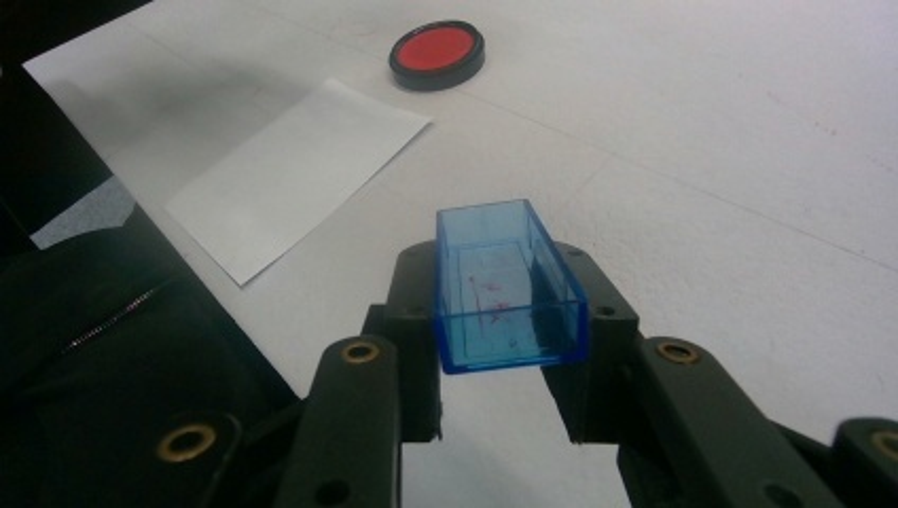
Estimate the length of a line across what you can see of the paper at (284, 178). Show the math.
Actual size ≈ 14.6 cm
Edges: (204, 245), (378, 102)
Size in the image = √((378 - 204)² + (245 - 102)²) = 225 px
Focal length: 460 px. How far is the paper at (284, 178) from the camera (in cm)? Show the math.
Distance from the camera = focal length · actual size / size in the image = 460 · 14.6 / 225 = 29.8 cm
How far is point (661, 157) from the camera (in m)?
0.244
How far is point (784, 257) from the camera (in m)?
0.197
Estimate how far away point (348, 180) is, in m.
0.277
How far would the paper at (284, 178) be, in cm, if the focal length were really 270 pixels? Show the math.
Distance from the camera = focal length · actual size / size in the image = 270 · 14.6 / 225 = 17.5 cm
